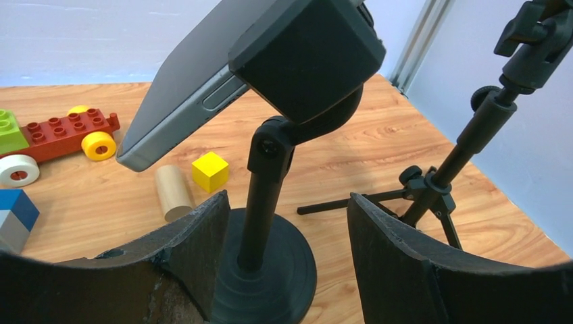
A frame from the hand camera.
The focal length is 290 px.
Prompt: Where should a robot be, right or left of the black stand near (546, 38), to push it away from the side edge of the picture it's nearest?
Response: Right.

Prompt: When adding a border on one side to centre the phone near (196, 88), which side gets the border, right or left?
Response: Left.

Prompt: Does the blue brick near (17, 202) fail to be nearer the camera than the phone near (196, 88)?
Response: Yes.

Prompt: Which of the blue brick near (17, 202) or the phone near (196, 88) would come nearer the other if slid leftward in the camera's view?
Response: The phone.

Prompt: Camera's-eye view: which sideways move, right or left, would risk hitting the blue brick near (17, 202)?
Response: Left.

